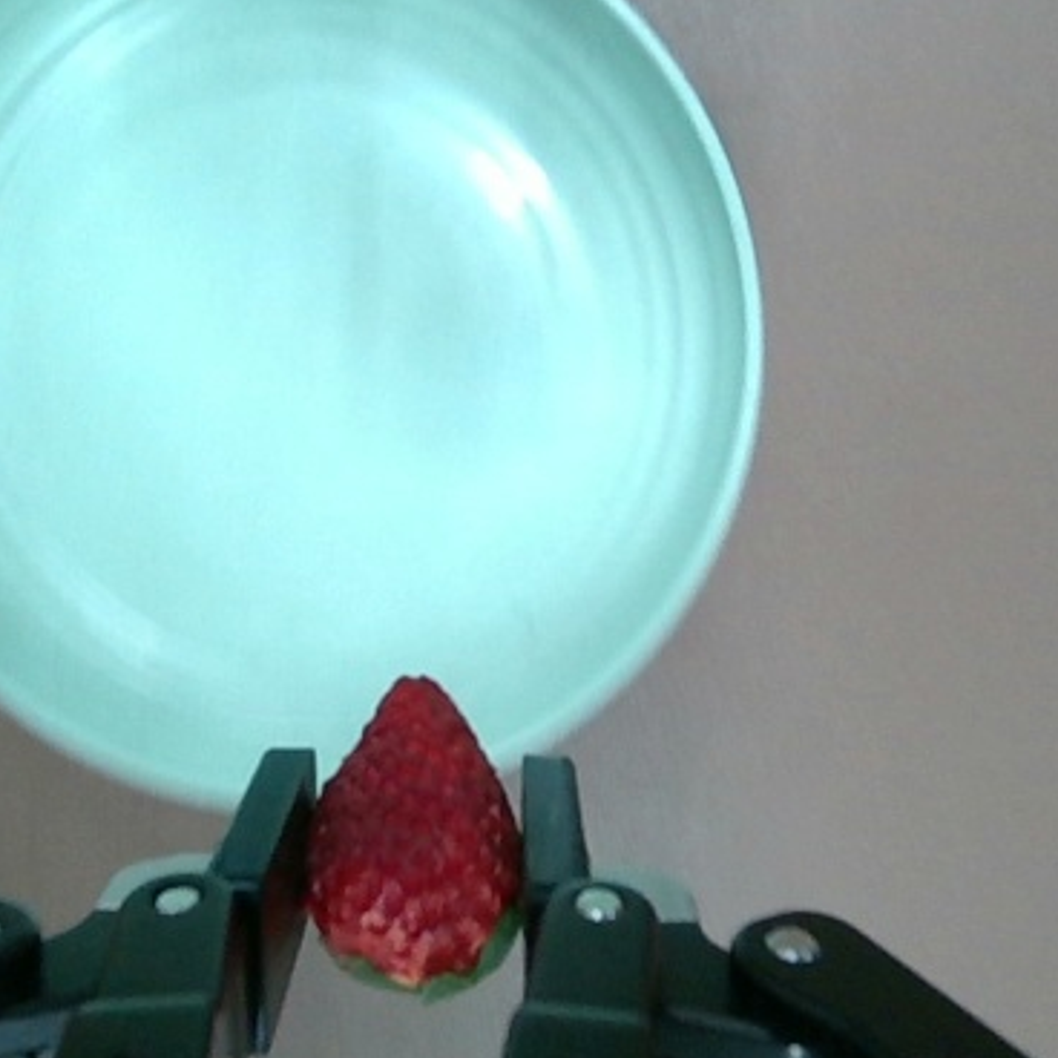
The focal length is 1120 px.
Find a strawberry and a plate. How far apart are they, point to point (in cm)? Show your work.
Strawberry: at (415, 843), depth ≈ 13.3 cm
Plate: at (294, 277), depth ≈ 25.0 cm
Difference across the image ≈ 9.2 cm
Depth difference = 25.0 - 13.3 = 11.7 cm
Total distance = √(difference across the image² + depth difference²) = √(9.2² + 11.7²) = 14.9 cm
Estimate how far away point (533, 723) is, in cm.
24.3
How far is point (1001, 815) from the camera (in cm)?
26.0
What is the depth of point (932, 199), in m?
0.244
